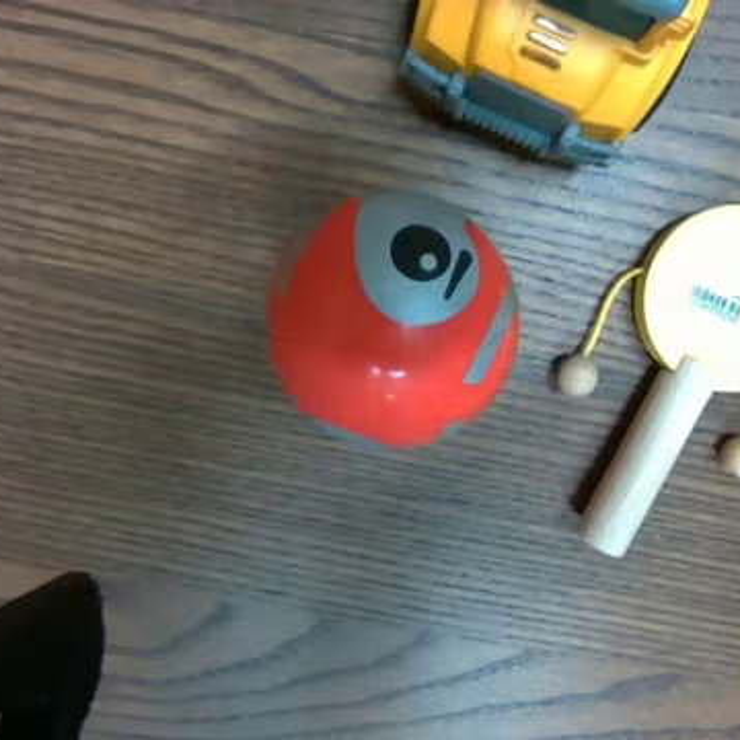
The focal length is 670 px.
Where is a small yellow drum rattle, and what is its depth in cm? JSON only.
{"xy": [728, 276], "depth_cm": 17.8}
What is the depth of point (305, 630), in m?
0.204
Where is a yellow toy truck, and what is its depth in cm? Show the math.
Position in the image: (549, 70)
Edge pixels: (410, 82), (671, 82)
Size in pixels = 671 - 410 = 261 px
Real size: about 5.8 cm
Depth = focal length * real size / size in pixels = 670 * 5.8 / 261 = 14.9 cm
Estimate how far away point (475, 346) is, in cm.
13.6
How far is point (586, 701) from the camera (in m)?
0.211
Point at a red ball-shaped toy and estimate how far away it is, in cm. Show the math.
Position in the image: (395, 311)
Edge pixels: (304, 411), (485, 236)
Size in pixels = sqrt((485 - 304)^2 + (411 - 236)^2) = 252 px
Real size: about 5.3 cm
Depth = focal length * real size / size in pixels = 670 * 5.3 / 252 = 14.1 cm
